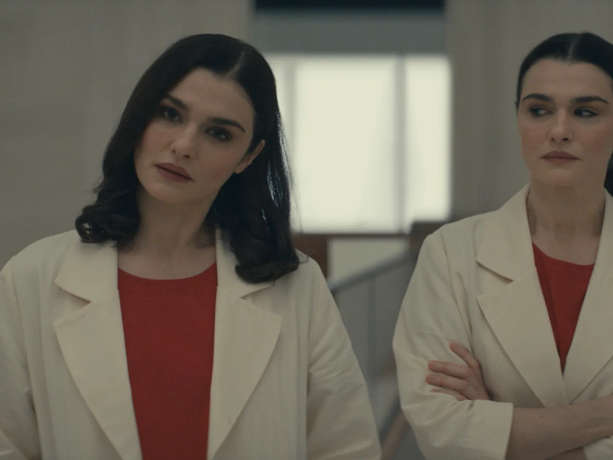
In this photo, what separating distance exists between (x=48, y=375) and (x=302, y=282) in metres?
0.62

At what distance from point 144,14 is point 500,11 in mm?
1878

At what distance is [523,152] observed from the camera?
2.19 m

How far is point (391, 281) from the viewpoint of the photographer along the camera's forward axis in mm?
3917

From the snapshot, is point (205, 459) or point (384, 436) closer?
point (205, 459)

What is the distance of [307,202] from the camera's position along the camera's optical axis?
9.55m

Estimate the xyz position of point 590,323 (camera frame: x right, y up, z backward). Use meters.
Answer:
(0.71, -0.24, -2.22)

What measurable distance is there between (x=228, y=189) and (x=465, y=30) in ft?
10.1

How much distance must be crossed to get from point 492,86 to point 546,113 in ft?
8.09

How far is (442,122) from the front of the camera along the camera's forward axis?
10330mm

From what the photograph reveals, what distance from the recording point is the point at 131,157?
2.09m

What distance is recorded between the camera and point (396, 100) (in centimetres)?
1054

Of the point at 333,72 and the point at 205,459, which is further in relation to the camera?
the point at 333,72

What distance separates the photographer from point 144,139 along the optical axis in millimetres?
2011

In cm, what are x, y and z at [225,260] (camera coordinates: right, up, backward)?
(-19, -7, -217)

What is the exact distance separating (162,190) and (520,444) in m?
1.06

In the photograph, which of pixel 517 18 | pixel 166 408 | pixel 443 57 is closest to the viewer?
pixel 166 408

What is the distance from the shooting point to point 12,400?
1.97 meters

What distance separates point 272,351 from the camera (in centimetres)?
210

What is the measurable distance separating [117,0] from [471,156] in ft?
6.79

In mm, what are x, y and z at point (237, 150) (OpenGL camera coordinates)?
(-156, 180, -2052)

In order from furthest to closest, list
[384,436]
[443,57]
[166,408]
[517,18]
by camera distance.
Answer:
[443,57], [517,18], [384,436], [166,408]
